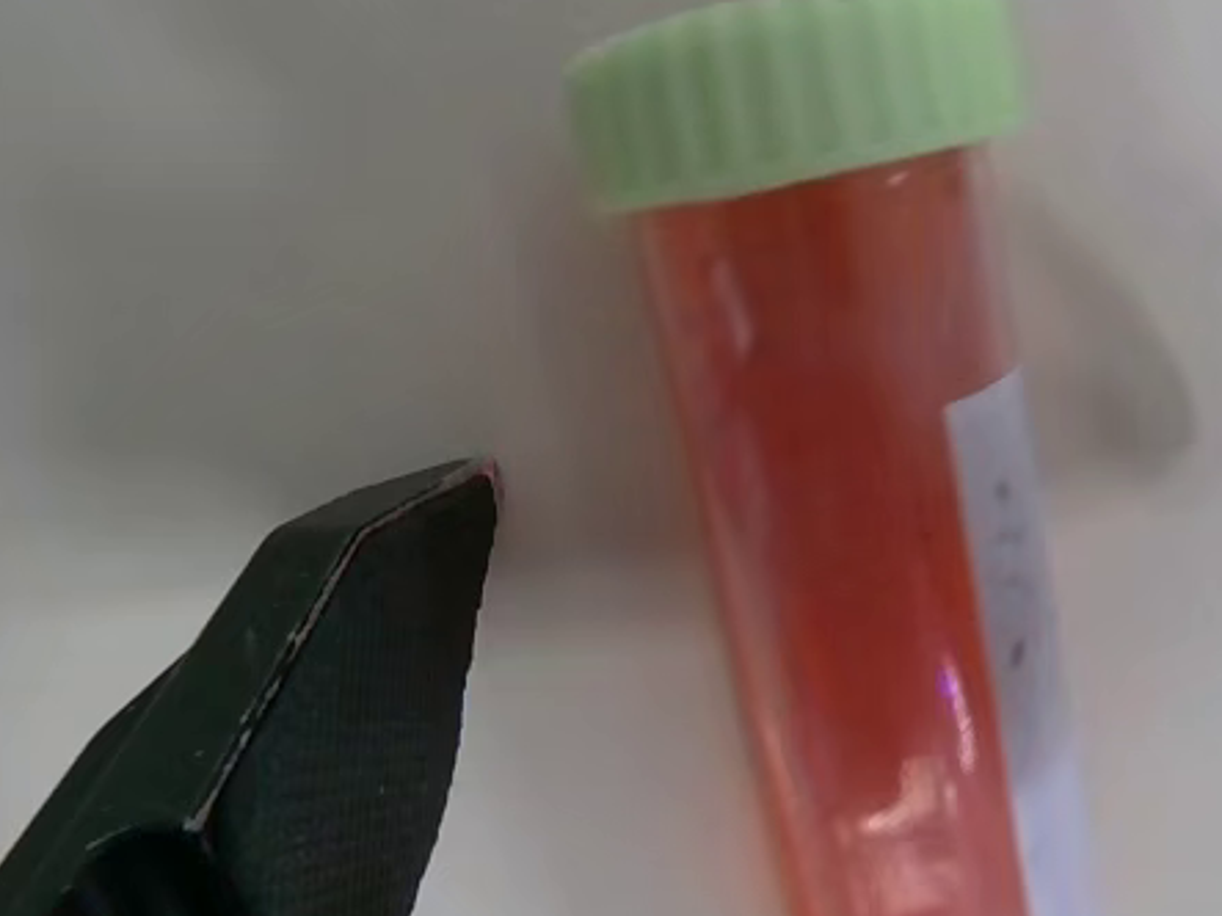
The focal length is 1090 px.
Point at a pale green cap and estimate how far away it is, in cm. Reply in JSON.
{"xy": [776, 89], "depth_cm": 7.5}
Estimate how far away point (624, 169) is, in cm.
7.9
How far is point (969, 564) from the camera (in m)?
0.090
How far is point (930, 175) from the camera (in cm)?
8.0
